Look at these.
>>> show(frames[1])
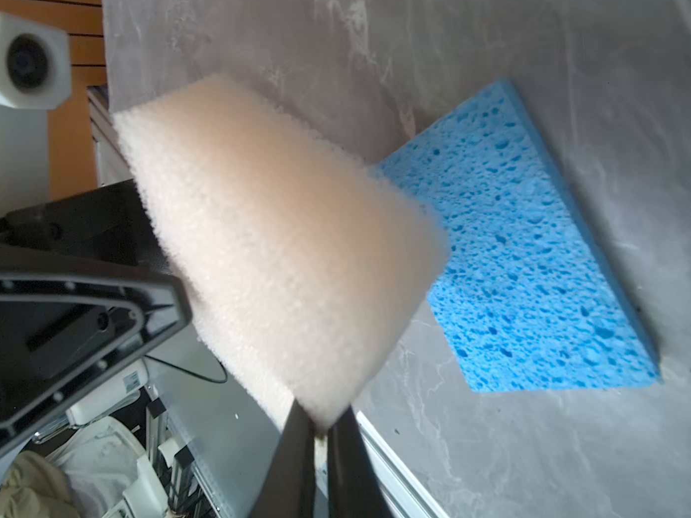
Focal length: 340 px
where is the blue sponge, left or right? right
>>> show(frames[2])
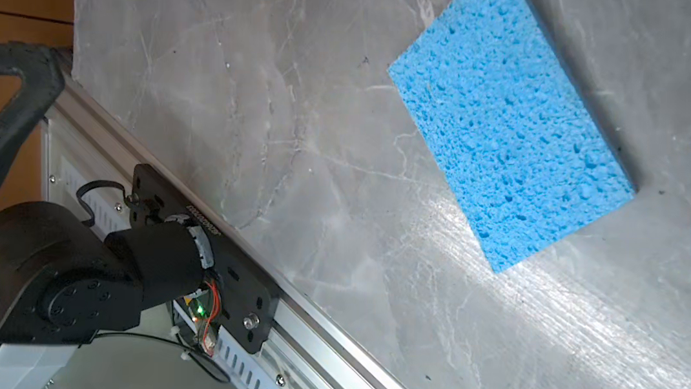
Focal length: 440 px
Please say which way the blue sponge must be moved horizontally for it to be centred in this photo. left
